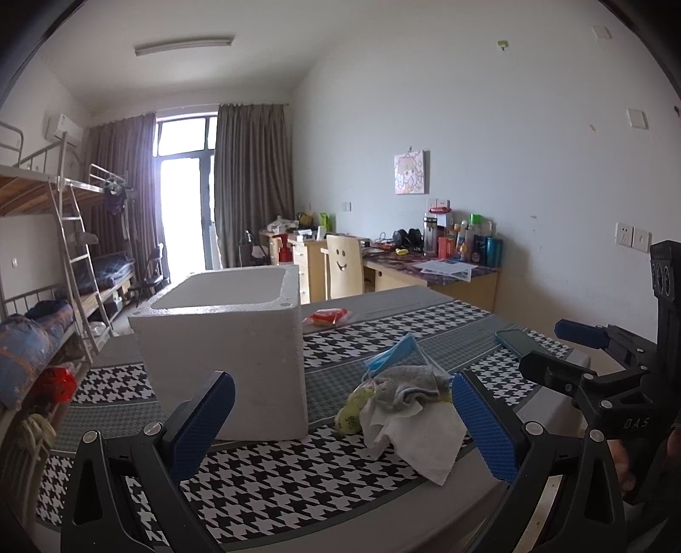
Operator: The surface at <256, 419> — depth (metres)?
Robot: Approximately 0.24 metres
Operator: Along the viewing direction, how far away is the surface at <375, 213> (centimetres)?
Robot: Approximately 205 centimetres
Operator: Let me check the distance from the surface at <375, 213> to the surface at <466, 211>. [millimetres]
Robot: Approximately 890 millimetres
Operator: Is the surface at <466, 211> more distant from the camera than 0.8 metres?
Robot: Yes
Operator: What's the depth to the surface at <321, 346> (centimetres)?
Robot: Approximately 47 centimetres
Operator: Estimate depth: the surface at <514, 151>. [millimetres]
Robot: Approximately 933 millimetres
